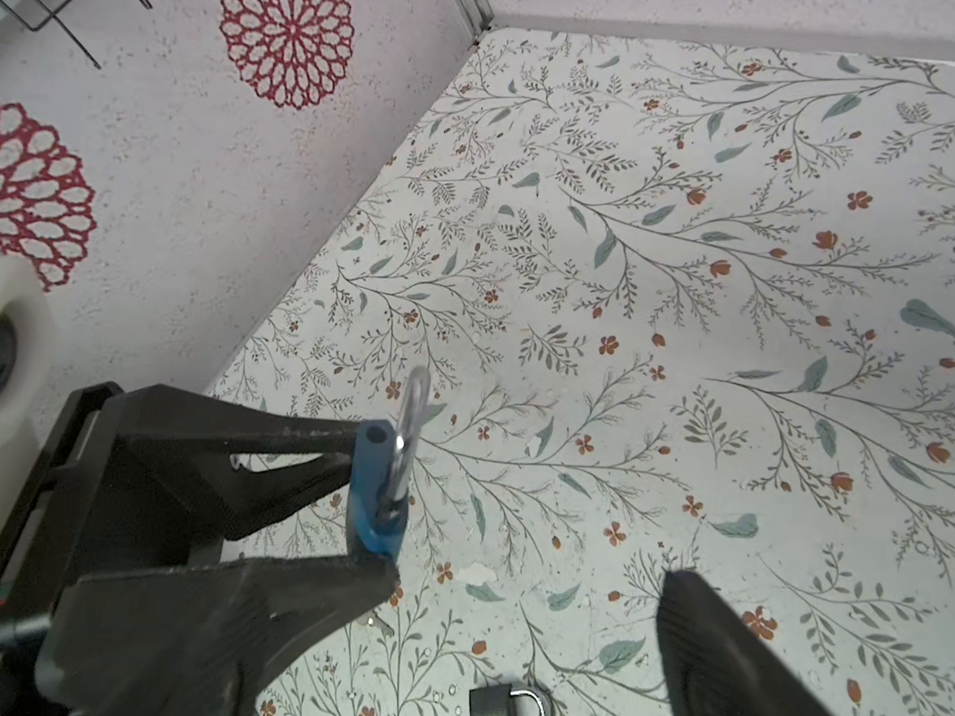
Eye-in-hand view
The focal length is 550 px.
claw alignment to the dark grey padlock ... right by 1 inch and down by 11 inches
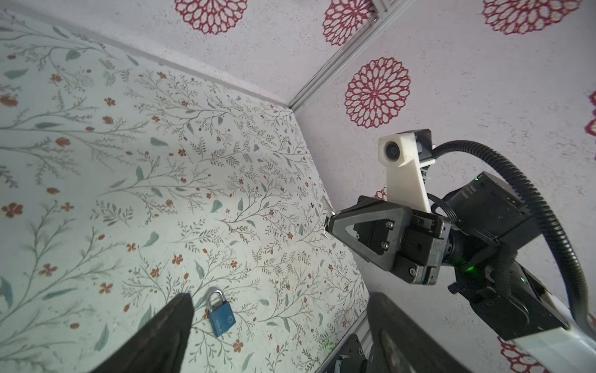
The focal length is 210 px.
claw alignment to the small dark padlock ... left by 4 inches and down by 10 inches
